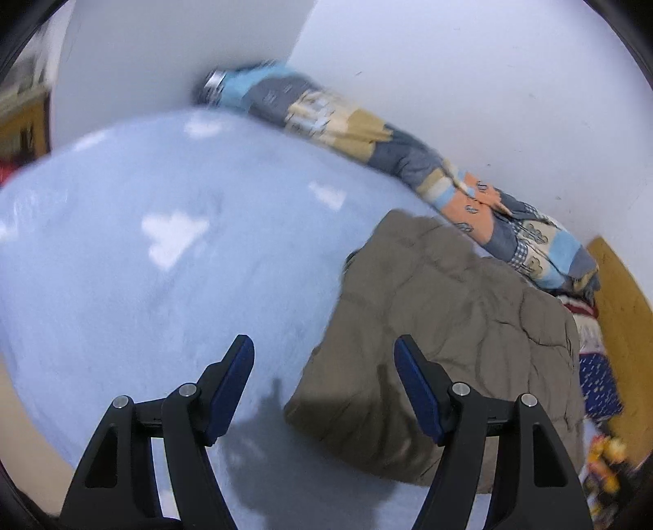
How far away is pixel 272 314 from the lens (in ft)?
0.826

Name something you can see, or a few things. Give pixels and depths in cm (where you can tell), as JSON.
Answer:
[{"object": "olive quilted jacket", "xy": [457, 334], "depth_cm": 19.5}, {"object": "patchwork blanket", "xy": [408, 163], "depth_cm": 65.0}, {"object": "light blue bed sheet", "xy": [172, 285], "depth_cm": 22.6}, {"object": "wooden headboard", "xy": [620, 293]}]

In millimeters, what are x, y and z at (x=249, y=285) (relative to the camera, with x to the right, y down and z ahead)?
(-82, 13, 266)

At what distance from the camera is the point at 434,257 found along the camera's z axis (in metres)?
0.243

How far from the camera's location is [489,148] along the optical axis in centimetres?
85.8

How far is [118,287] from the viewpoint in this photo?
0.636ft

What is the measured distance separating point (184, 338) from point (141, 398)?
0.235ft

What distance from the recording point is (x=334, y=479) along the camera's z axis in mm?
161

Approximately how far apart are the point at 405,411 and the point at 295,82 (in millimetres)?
926

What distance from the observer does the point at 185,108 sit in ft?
1.889

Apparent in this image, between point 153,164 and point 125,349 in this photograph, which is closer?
point 125,349

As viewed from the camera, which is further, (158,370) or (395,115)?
(395,115)

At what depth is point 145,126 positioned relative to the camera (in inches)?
16.41

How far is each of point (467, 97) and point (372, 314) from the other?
1.144 metres

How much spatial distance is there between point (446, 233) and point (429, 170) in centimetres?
47.9

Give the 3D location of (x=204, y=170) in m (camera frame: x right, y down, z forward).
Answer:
(-0.213, -0.181, 0.378)

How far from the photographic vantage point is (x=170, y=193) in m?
0.310

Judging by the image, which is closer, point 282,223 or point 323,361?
point 323,361
